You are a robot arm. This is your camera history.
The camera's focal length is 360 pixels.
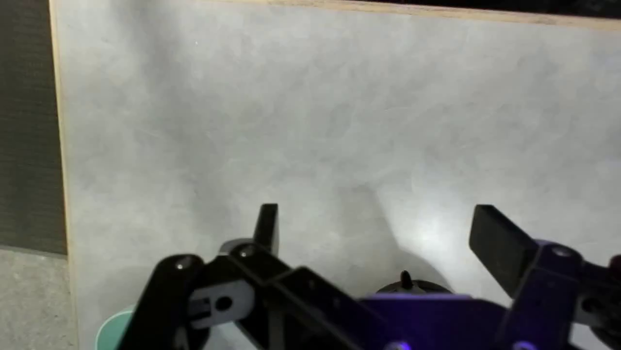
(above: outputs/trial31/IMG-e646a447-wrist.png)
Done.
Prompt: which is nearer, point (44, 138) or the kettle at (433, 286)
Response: kettle at (433, 286)

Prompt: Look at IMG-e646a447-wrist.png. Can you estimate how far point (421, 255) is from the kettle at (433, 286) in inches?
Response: 1.9

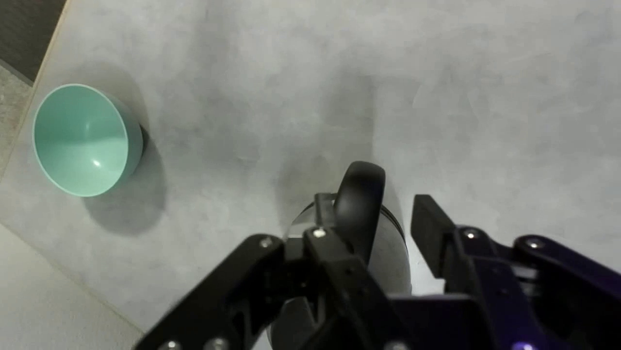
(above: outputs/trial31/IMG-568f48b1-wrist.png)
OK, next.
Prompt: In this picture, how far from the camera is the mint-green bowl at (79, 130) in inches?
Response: 21.4

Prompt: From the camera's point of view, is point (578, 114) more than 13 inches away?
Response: Yes.

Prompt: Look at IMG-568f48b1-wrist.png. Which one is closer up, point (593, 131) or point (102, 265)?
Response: point (593, 131)

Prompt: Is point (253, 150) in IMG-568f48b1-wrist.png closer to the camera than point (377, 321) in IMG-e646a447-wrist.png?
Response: No.

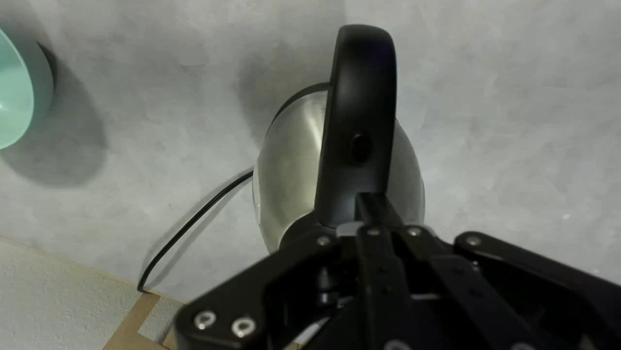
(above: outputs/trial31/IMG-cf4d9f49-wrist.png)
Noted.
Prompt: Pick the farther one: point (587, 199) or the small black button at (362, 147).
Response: point (587, 199)

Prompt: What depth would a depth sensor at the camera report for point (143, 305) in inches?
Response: 21.9

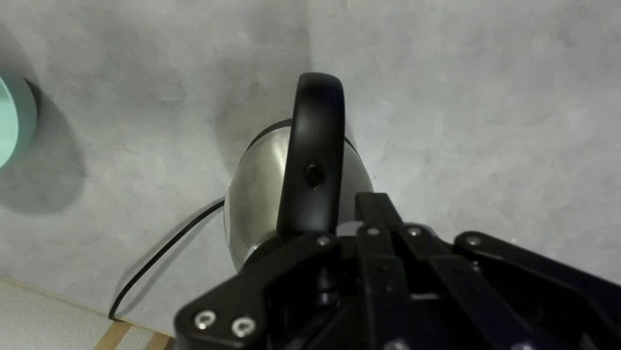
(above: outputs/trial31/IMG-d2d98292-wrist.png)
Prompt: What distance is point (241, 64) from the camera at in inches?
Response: 16.8

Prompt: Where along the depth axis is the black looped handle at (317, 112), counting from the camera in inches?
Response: 9.5

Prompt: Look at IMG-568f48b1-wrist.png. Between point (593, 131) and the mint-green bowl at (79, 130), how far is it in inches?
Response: 27.4

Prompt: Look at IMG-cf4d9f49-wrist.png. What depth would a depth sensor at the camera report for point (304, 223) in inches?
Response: 8.9

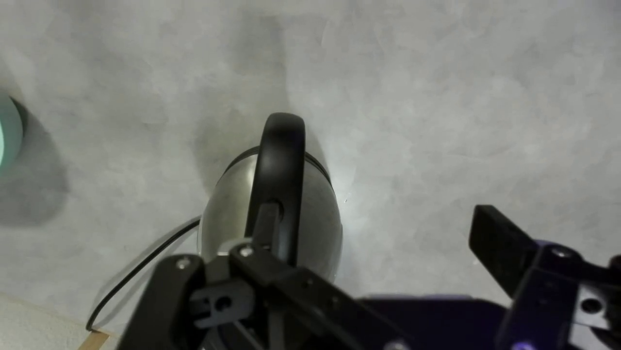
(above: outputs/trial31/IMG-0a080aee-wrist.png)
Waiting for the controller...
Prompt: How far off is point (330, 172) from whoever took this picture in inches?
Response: 19.3

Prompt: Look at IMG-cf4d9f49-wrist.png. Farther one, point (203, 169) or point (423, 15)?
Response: point (203, 169)

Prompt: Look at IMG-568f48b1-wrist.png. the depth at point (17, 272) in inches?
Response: 24.9

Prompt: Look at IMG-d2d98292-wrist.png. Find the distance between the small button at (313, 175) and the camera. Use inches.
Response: 9.3

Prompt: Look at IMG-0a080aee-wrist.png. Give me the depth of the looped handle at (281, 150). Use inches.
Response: 10.5

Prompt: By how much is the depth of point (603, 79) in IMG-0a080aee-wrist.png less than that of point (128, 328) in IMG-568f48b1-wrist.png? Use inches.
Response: 5.8

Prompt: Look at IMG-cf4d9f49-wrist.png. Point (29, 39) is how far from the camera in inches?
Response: 14.5

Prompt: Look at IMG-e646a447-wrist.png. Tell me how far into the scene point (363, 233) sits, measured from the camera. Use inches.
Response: 20.0

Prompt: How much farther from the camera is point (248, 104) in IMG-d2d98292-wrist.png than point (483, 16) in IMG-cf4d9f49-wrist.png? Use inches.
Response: 2.8

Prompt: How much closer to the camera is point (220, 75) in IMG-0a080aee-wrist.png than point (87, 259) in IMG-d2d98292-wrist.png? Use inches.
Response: 2.7

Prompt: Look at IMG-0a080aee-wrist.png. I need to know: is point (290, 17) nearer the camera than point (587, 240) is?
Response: Yes.

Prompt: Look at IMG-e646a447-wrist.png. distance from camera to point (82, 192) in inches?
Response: 21.4

